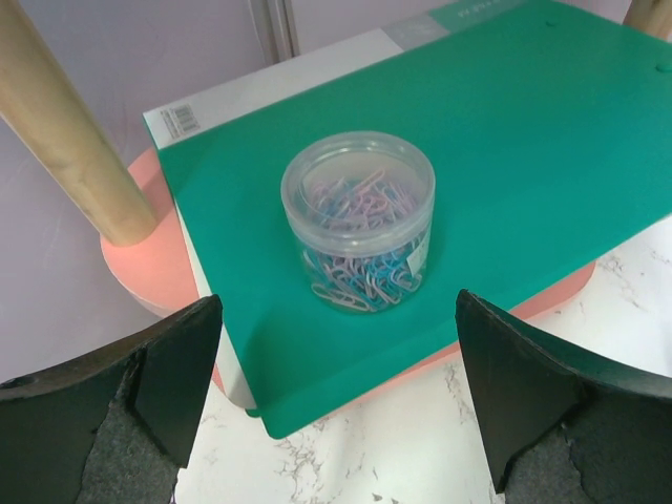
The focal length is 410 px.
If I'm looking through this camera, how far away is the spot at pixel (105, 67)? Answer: 27.6 centimeters
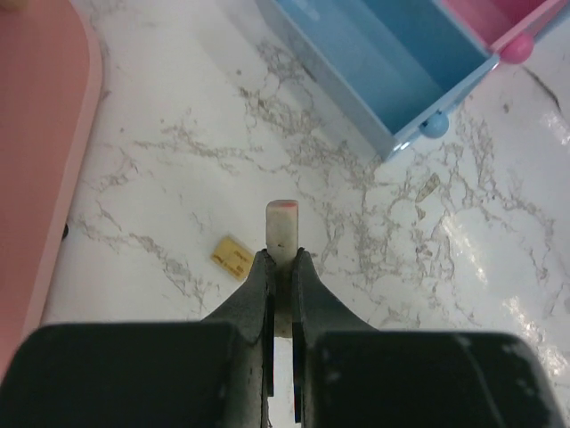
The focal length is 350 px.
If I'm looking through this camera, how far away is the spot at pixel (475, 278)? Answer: 26.5 centimeters
